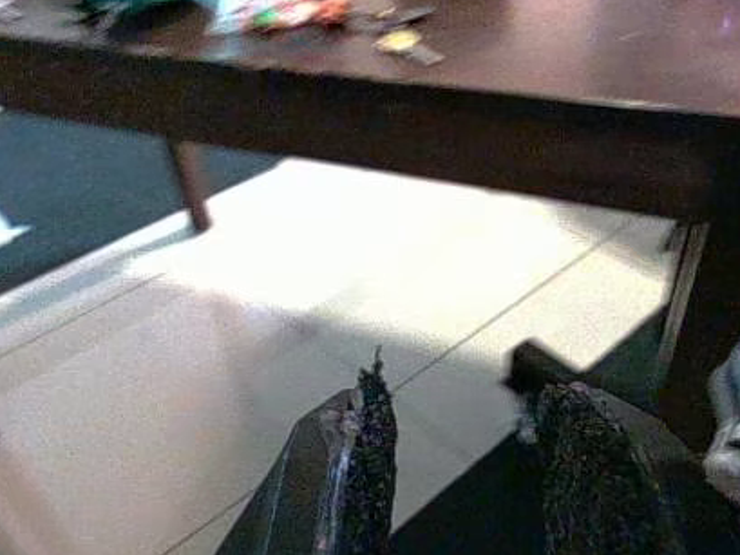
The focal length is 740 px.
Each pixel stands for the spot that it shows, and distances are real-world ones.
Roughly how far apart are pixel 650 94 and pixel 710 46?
75mm

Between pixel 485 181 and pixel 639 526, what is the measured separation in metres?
0.351

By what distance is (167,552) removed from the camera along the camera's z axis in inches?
36.53

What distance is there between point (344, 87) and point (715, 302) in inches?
9.47

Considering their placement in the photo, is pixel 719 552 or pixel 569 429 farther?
pixel 569 429

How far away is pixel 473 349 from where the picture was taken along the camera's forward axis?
1134 mm

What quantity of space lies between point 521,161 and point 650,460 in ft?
1.090

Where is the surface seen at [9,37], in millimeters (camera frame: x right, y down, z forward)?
(-236, -158, 501)

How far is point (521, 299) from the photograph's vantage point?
1.208 metres

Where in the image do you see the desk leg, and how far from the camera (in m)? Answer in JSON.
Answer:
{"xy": [715, 322], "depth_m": 0.415}

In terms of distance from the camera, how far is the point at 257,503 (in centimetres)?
7.9

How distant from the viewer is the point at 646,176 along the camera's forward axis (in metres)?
0.375

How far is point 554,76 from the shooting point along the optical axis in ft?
1.235

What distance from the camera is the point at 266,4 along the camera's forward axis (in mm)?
487

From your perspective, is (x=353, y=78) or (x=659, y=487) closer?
(x=659, y=487)

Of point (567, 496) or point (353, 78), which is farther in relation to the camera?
point (353, 78)

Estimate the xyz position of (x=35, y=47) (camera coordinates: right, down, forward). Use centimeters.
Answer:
(-21.9, -15.0, 49.7)

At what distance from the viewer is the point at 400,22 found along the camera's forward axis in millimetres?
453
